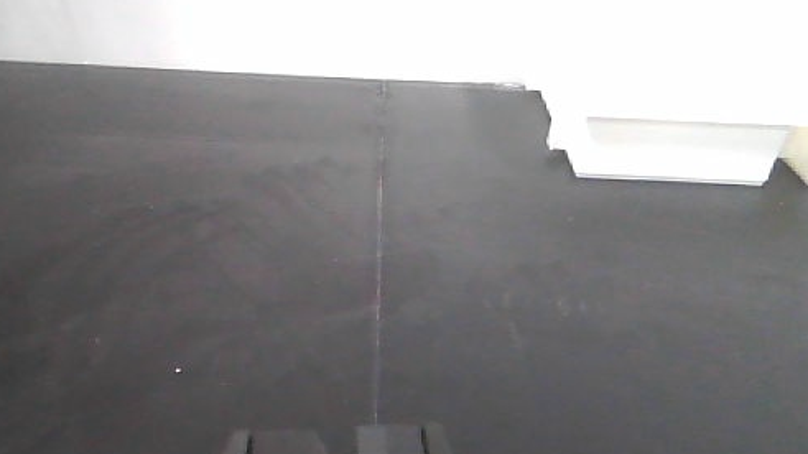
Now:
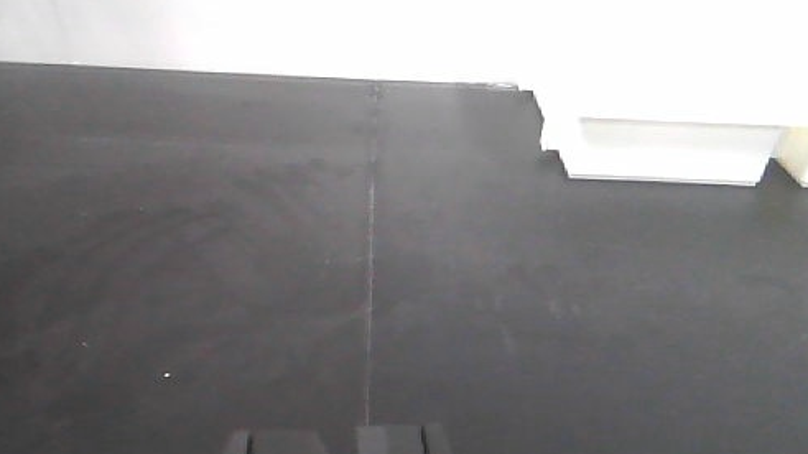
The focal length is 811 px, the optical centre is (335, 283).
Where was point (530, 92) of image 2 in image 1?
[538, 92]
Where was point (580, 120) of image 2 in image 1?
[588, 120]
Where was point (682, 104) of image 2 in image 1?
[689, 104]
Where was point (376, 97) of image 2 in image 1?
[384, 97]
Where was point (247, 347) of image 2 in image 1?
[257, 344]
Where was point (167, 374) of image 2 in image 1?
[177, 369]
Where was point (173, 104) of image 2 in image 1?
[182, 103]
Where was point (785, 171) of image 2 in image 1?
[792, 171]
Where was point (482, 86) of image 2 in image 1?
[490, 86]
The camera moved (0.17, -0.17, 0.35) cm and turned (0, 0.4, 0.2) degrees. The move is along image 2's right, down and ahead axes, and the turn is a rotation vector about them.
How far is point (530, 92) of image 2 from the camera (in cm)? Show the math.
Same point in image 1: (538, 92)
Lens distortion: small
Without the rotation = (538, 92) rotated by (0, -0.4, -0.2) degrees = (531, 92)
Disparity in x = 531 - 530 = 1 px, too small to triangulate
Depth by eye ≈ 71.2 cm
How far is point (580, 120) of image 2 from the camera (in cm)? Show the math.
Same point in image 1: (588, 120)
Lens distortion: small
Without the rotation = (588, 120) rotated by (0, -0.4, -0.2) degrees = (581, 119)
Disparity in x = 581 - 580 = 1 px, too small to triangulate
Depth by eye ≈ 53.6 cm
